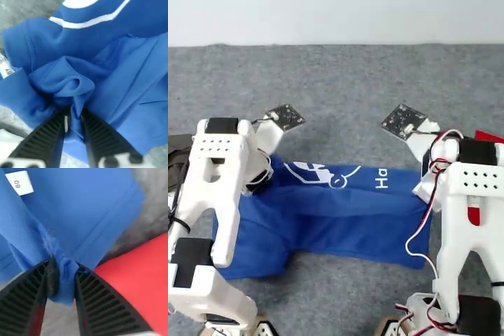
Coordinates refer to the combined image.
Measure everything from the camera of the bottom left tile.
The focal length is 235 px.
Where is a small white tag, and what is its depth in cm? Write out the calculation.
Position in the image: (19, 182)
Edges: (15, 172), (23, 194)
Apparent size = √((23 − 15)² + (194 − 172)²) = 23 px
Actual size ≈ 1.8 cm
Distance = focal length × actual size ÷ apparent size = 235 × 1.8 ÷ 23 = 18.4 cm
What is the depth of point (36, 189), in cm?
18.3
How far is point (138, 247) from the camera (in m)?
0.213
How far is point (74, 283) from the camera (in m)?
0.119
